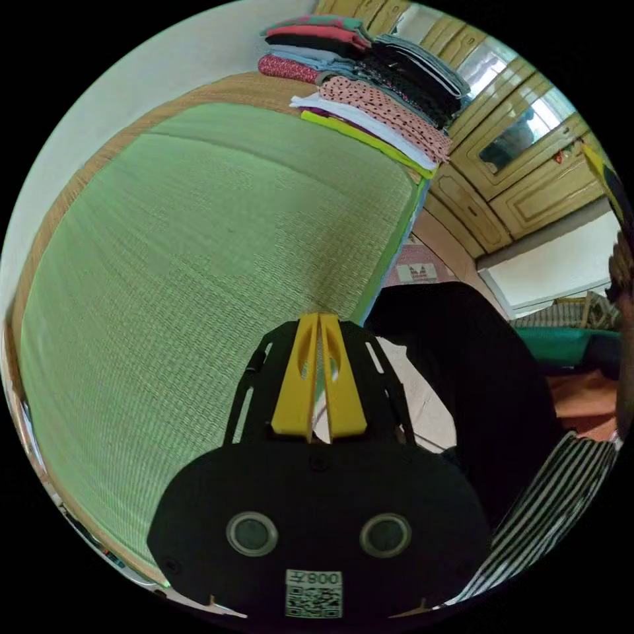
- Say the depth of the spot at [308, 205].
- 18.3 centimeters
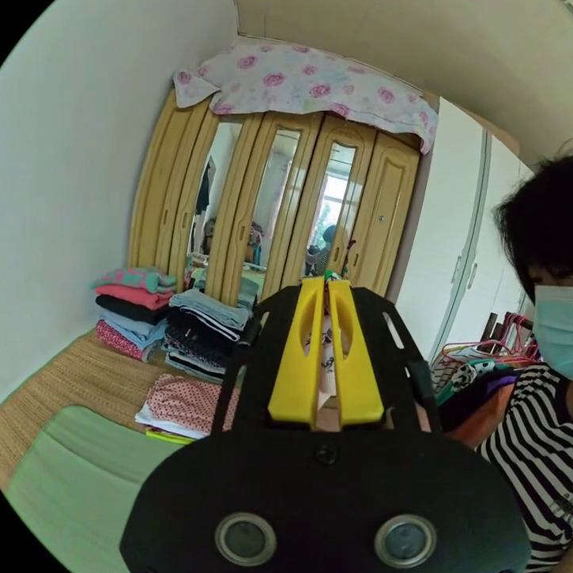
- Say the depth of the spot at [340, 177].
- 175.7 centimeters
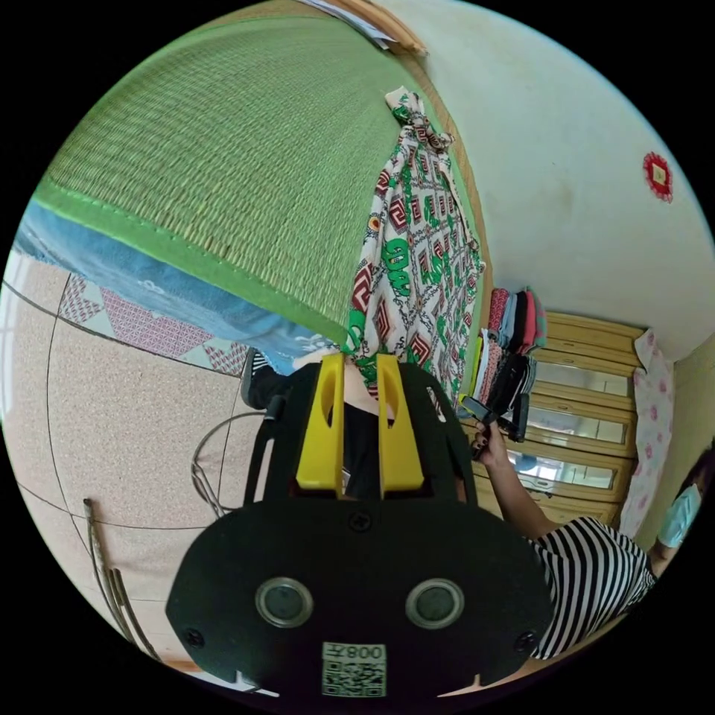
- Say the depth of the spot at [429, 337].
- 32.4 centimeters
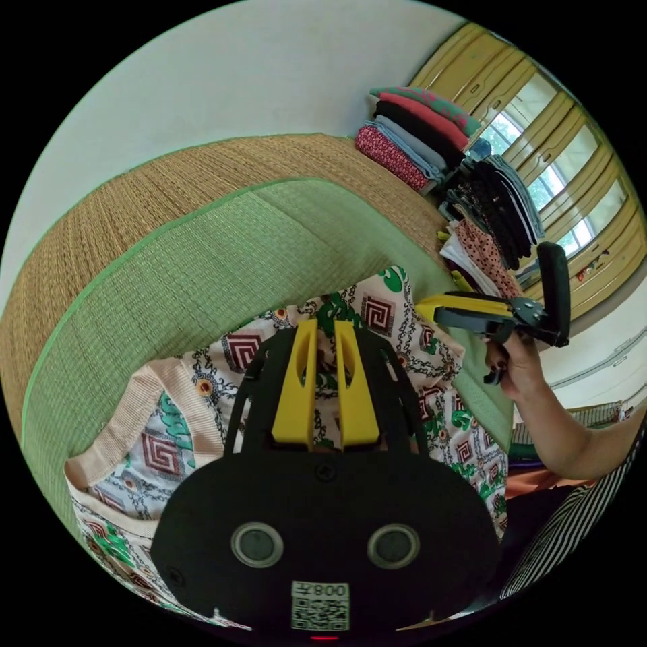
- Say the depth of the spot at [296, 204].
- 31.0 centimeters
